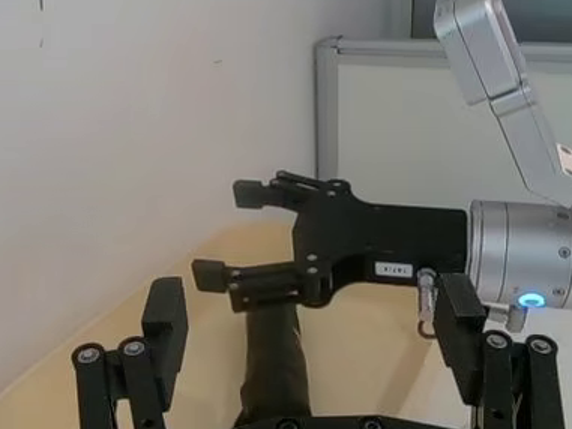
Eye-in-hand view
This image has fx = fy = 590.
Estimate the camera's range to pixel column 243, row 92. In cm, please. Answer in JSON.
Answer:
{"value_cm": 61.6}
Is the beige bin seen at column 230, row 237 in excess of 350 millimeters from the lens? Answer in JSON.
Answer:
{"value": true}
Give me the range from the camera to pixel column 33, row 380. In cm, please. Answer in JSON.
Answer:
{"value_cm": 40.9}
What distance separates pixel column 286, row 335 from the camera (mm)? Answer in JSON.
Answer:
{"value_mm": 559}
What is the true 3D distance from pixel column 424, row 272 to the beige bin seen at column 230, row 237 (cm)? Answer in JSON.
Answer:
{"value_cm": 32.1}
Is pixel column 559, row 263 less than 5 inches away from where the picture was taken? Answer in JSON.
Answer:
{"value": false}
